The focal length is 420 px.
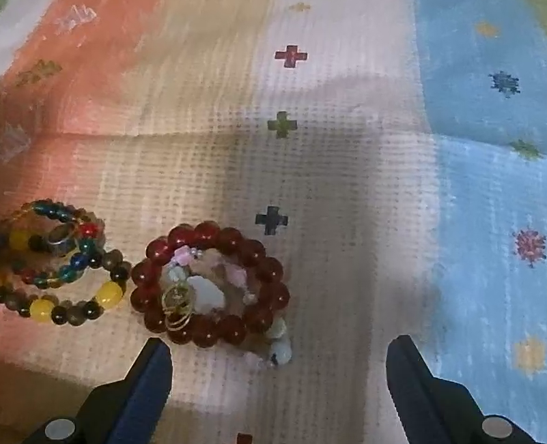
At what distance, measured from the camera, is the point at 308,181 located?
21.8cm

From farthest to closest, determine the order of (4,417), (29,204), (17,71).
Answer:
(17,71) → (29,204) → (4,417)

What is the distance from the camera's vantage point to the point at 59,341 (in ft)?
0.622

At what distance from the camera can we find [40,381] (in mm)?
181

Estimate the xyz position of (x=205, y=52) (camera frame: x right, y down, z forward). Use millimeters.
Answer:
(-46, -114, 264)

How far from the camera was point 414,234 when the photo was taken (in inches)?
7.88

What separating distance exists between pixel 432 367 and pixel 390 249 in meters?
0.060

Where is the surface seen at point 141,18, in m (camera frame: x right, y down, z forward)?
(-0.103, -0.158, 0.288)

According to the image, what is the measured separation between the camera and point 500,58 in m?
0.251

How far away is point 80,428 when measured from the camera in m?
0.072

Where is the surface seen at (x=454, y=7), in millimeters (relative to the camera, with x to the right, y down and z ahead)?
(139, -170, 276)

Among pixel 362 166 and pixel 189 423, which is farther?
pixel 362 166

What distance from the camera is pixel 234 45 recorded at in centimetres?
26.4

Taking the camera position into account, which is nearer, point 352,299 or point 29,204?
point 352,299

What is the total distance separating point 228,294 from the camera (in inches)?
7.77

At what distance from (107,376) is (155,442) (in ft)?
0.129

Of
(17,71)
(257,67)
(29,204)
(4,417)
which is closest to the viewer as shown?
(4,417)

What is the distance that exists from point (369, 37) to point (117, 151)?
0.178 metres

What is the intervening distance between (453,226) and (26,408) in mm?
241

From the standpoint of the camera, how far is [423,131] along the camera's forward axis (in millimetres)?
224

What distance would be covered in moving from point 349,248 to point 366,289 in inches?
0.86

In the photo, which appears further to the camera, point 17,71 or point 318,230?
point 17,71

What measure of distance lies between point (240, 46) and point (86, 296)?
0.602 feet
